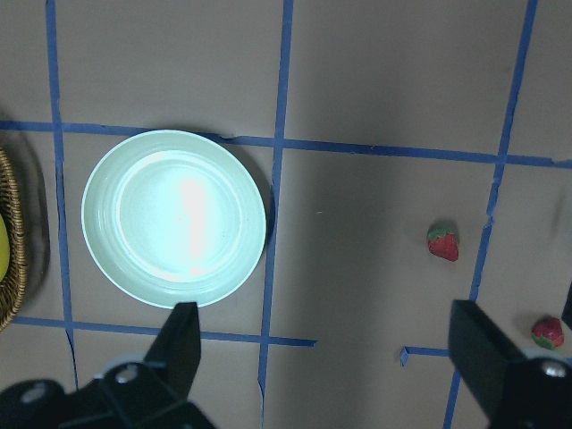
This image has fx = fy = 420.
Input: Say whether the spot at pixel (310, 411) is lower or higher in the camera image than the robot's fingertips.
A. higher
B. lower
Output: B
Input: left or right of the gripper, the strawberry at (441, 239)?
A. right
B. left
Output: A
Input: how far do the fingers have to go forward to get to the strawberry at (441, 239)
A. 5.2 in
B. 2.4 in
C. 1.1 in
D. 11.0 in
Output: D
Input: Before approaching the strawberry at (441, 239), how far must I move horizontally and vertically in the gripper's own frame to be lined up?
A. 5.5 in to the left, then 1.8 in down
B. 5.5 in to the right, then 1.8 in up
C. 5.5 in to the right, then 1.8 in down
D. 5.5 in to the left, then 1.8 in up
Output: C
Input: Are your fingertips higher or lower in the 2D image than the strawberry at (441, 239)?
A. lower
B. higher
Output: A
